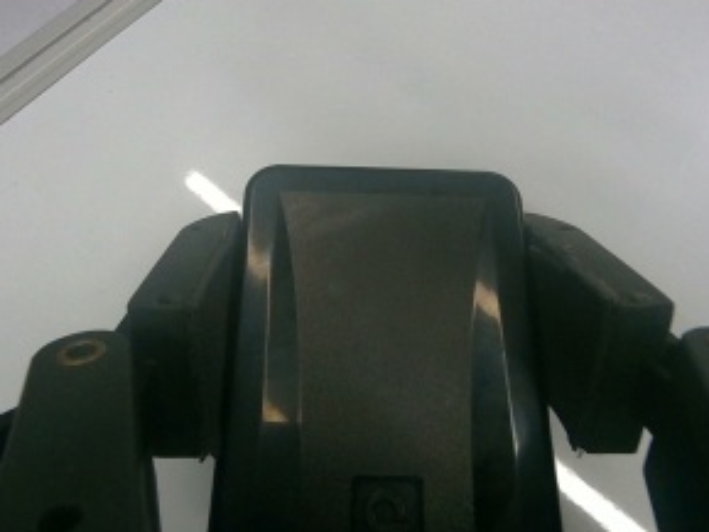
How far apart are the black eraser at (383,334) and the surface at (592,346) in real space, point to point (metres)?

Roughly 0.029 metres in a straight line.

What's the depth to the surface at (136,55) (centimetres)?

About 15.5 centimetres from the camera.

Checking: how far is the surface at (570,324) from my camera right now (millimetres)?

It's about 80 millimetres away.

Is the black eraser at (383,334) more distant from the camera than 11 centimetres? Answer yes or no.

no

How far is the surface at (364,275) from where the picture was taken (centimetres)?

8.3 centimetres or so.

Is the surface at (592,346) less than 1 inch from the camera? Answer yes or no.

no

